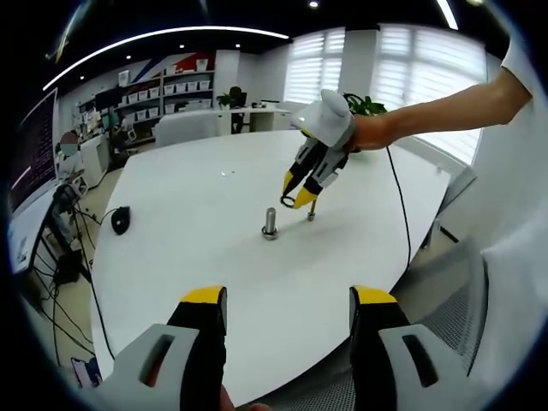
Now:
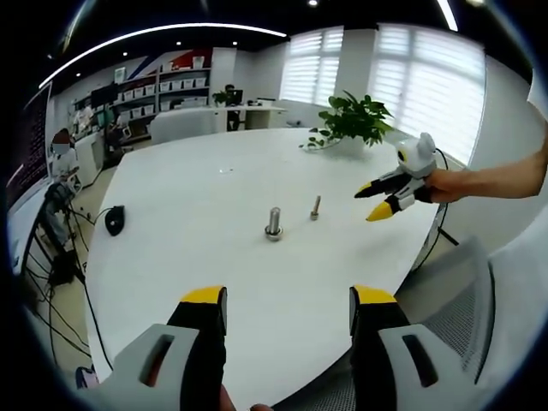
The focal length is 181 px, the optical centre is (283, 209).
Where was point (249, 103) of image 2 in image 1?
[253, 105]
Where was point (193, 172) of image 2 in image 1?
[195, 175]
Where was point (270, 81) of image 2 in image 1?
[273, 83]
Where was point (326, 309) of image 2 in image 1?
[318, 306]
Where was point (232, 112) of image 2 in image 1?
[236, 114]
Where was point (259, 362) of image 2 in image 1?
[251, 354]
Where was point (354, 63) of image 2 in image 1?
[356, 64]
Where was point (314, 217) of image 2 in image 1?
[311, 218]
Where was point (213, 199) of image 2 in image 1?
[214, 200]
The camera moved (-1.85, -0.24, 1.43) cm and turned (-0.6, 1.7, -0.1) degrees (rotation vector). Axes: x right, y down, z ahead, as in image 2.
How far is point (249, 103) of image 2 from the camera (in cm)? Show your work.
Match in image 1: (253, 105)
Lens distortion: too large to triangulate
Depth by eye: about 354.3 cm
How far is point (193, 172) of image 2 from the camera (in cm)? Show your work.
Match in image 1: (195, 175)
Lens distortion: too large to triangulate
Depth by eye: about 56.2 cm
